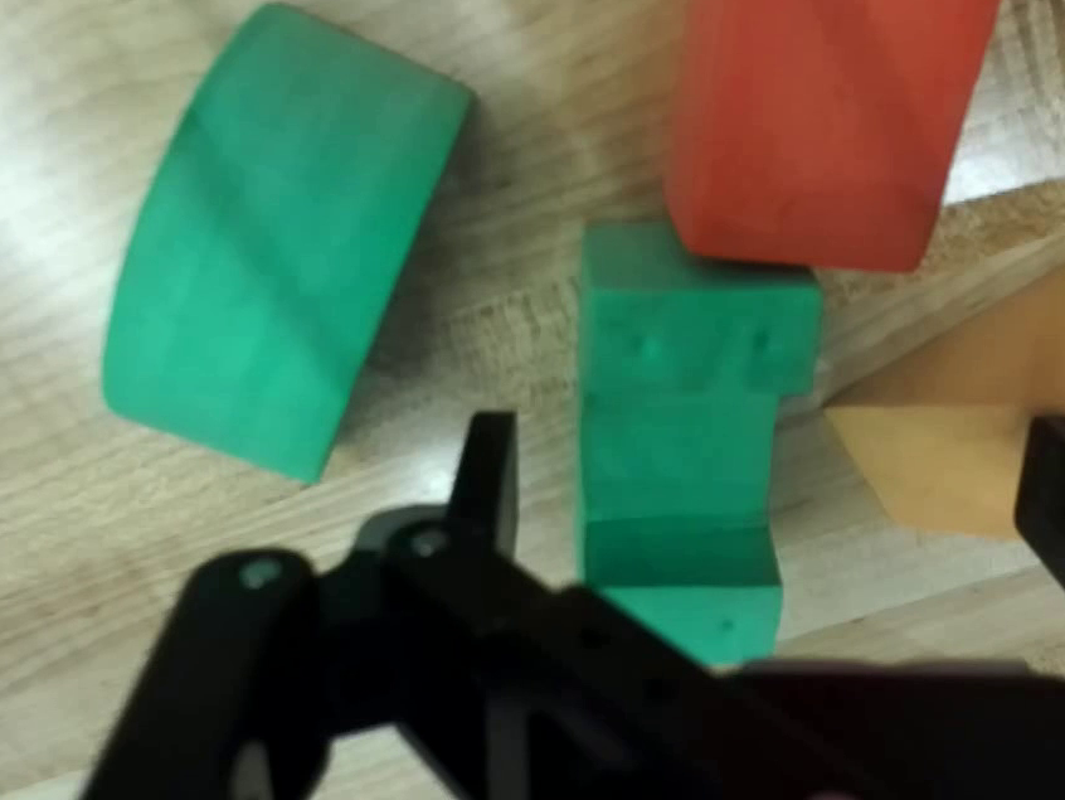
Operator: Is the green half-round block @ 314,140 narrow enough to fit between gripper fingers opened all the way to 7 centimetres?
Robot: yep
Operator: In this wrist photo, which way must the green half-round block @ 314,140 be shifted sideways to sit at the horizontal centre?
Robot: right
